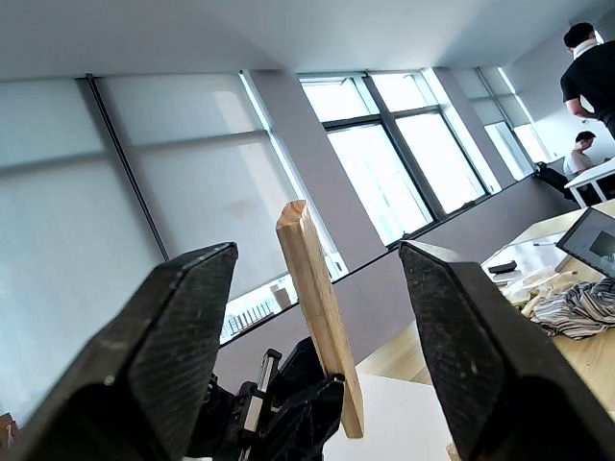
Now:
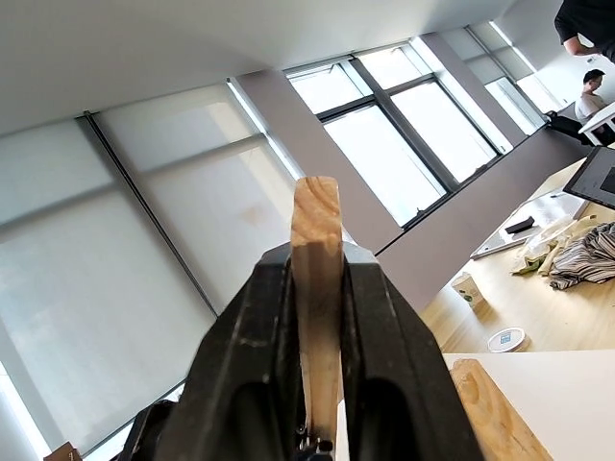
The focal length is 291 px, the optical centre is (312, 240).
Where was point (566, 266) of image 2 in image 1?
[546, 317]
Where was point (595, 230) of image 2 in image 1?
[576, 286]
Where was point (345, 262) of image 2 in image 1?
on the gripper
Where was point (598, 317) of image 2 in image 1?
hidden
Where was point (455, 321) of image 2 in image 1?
hidden
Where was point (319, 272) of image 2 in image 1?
moved
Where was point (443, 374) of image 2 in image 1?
on the gripper
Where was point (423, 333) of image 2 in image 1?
on the gripper
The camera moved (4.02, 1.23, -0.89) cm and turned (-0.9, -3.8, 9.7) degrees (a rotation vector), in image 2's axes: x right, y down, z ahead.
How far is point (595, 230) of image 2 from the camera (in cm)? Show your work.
In image 1: (576, 286)
Lens distortion: small
Without the rotation = (576, 286) rotated by (0.9, 3.8, -9.7) degrees = (617, 235)
Shift in x = 617 - 595 = 22 px
Pixels from centre = 617 - 312 = 305 px
Depth = (focal length * move right - pixels from centre * move ahead) / shift = (291 * 4.02 - 305 * (-0.89)) / 22 = (1169.82 - (-271.45)) / 22 = 1441.27 / 22 = 65.5 cm
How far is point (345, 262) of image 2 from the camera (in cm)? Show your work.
In image 1: it moves with the camera, so can't triangulate
Depth ~ 7.5 cm
